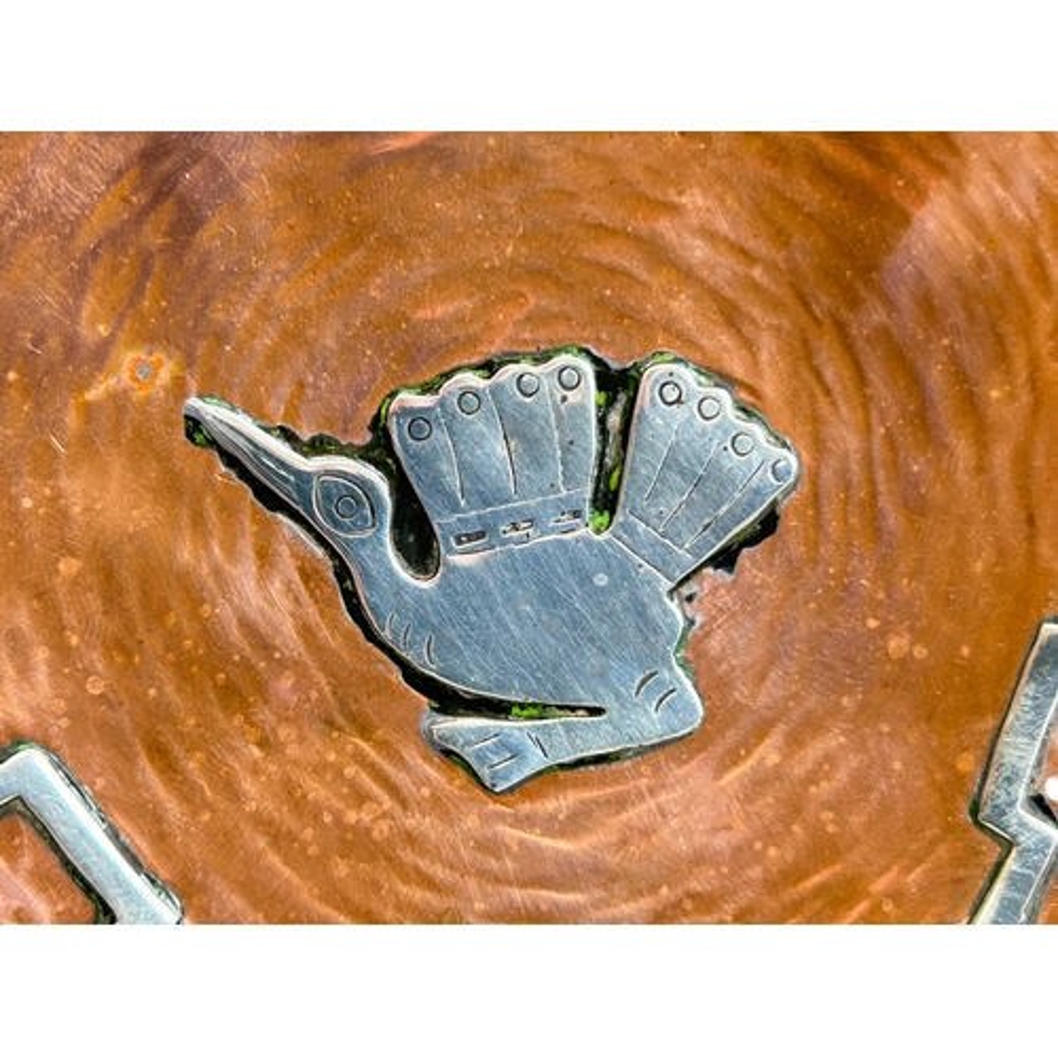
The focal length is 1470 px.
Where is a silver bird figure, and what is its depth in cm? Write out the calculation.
Location: (532, 542)
Edges: (189, 432), (773, 525)
Size in pixels = √((773 - 189)² + (525 - 432)²) = 591 px
True size ≈ 4.0 cm
Distance = focal length × true size / size in pixels = 1470 × 4.0 / 591 = 9.9 cm
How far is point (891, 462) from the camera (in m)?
0.099
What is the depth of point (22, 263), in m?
0.098
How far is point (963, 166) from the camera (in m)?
0.096
